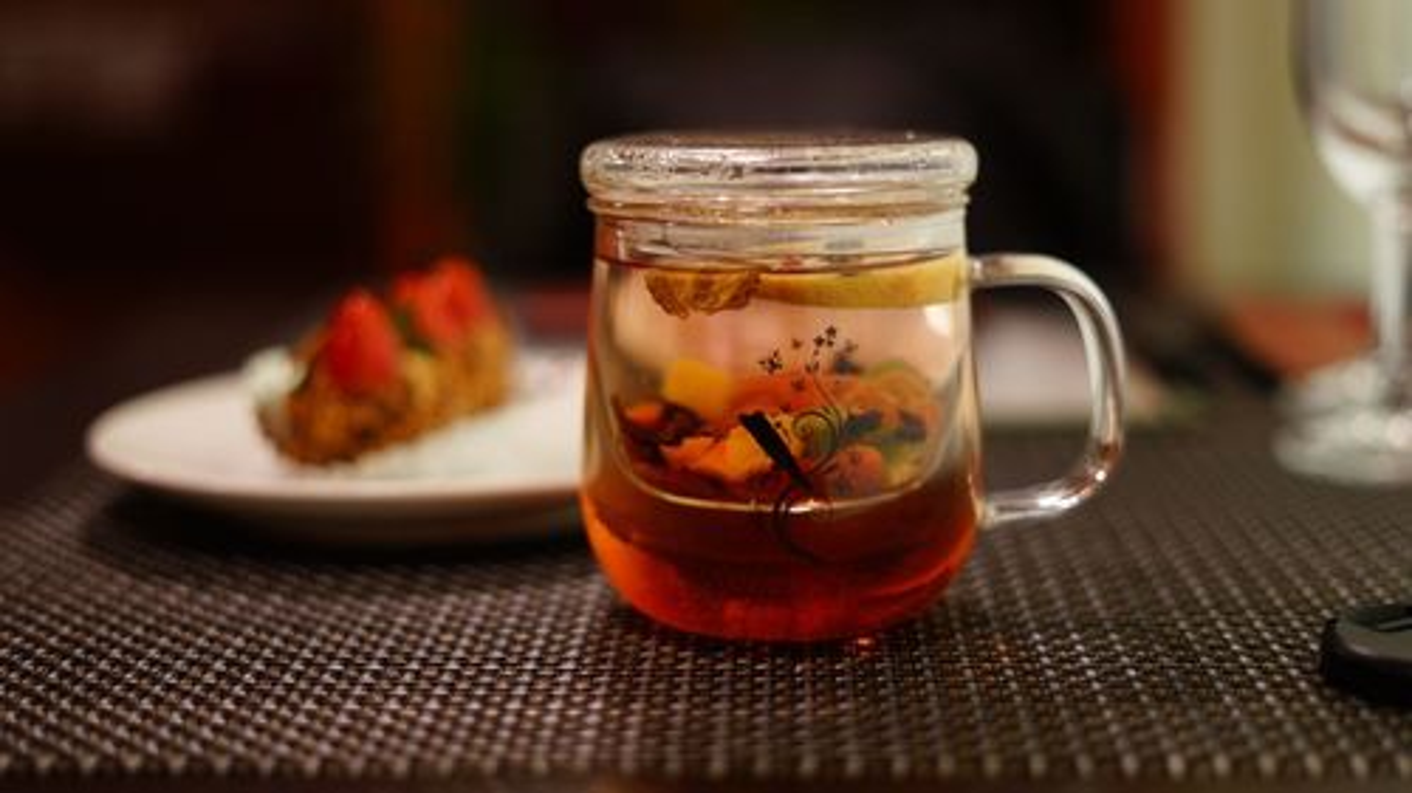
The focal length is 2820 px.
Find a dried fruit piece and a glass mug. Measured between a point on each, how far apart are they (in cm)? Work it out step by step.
Dried fruit piece: at (701, 289), depth ≈ 66.0 cm
Glass mug: at (797, 376), depth ≈ 65.7 cm
Gap across the image ≈ 3.0 cm
Depth gap = 66.0 - 65.7 = 0.3 cm
Straight-line distance = sqrt(gap across the image^2 + depth gap^2) = sqrt(3.0^2 + 0.3^2) = 3.0 cm
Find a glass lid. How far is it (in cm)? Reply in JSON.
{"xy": [778, 173], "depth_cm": 65.5}
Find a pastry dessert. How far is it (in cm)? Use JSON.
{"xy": [391, 368], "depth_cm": 80.4}
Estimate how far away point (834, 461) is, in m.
0.661
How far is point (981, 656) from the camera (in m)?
0.669
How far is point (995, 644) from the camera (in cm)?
67.8
